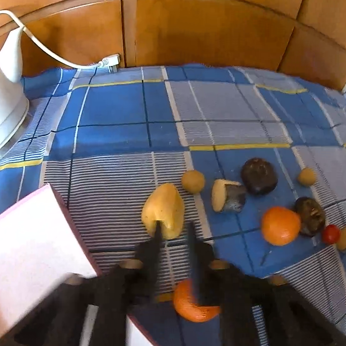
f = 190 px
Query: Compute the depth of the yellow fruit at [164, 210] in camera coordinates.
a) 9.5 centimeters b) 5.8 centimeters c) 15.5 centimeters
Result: c)
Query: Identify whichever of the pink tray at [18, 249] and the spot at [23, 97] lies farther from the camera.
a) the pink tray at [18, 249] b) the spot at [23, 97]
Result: b)
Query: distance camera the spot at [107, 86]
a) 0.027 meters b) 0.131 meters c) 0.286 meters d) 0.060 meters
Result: c)
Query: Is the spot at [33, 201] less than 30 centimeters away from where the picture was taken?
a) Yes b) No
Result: a)
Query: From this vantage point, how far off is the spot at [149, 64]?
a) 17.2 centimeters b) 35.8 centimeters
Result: b)
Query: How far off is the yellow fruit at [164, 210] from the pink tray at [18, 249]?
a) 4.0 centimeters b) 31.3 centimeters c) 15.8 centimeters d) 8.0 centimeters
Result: c)
